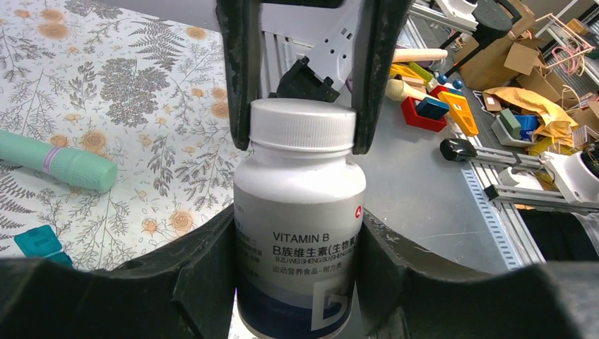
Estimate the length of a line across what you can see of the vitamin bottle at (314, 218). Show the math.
True size ≈ 4.6 cm
Endpoints: (234, 218), (362, 218)
Size in the image = 362 - 234 = 128 px
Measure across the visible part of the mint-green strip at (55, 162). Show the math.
True size ≈ 3.6 cm
Endpoints: (52, 176), (60, 147)
Size in the image = √((60 - 52)² + (176 - 147)²) = 30 px
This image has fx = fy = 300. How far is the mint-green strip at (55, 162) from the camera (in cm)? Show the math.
Depth = focal length × true size / size in the image = 300 × 3.6 / 30 = 36.0 cm
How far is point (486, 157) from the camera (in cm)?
74.2
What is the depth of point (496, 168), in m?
0.760
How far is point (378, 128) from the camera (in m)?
0.675
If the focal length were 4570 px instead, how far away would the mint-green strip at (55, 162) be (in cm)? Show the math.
Depth = focal length × true size / size in the image = 4570 × 3.6 / 30 = 548.4 cm
